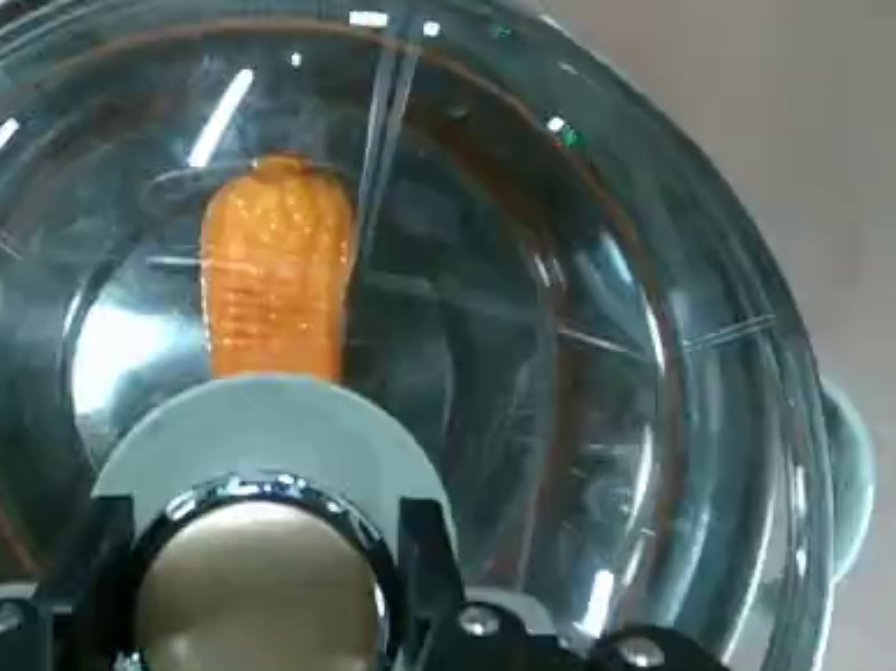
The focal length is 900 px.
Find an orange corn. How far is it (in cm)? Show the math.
Pixel: (276, 276)
Endpoints: (202, 263), (352, 267)
Size in the image = sqrt((352 - 202)**2 + (267 - 263)**2) = 150 px
True size ~ 4.0 cm
Distance from the camera = focal length * true size / size in the image = 900 * 4.0 / 150 = 24.0 cm
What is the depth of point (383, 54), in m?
0.207
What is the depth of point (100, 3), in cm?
19.1
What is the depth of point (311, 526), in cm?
12.7
